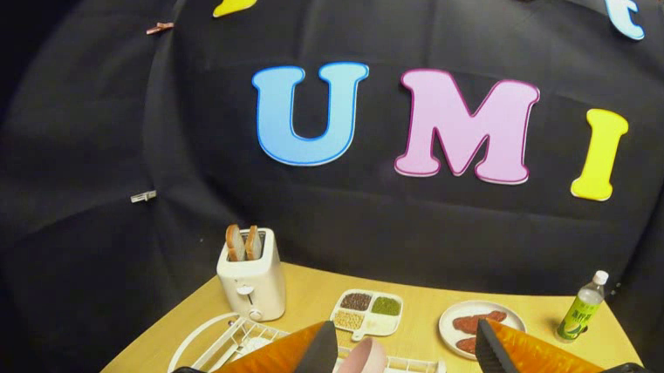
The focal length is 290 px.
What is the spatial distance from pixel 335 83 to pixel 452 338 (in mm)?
750

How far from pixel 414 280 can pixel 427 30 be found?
813mm

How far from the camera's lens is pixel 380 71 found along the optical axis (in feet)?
2.19

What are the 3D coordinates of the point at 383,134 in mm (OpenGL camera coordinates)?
(125, 152, -706)

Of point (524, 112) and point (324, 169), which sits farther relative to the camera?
point (324, 169)

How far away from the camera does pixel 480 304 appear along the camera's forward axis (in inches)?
22.09

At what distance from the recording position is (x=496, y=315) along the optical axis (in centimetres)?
51.2

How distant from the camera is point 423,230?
739mm

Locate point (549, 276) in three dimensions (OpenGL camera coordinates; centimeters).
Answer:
(65.8, -32.1, -65.5)

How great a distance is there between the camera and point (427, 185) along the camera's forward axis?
2.315 feet

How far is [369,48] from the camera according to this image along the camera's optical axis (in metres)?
0.66

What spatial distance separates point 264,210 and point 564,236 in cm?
91.8

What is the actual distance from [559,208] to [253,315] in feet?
2.79

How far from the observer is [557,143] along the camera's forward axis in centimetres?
56.8

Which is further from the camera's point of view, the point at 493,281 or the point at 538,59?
the point at 493,281

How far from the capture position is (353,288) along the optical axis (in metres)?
0.69

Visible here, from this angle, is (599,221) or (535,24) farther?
(599,221)

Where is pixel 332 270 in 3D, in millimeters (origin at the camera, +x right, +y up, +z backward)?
(-6, -299, -865)

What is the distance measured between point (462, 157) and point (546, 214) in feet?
1.03

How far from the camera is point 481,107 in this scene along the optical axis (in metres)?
0.61

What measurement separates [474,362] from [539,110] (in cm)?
70.8
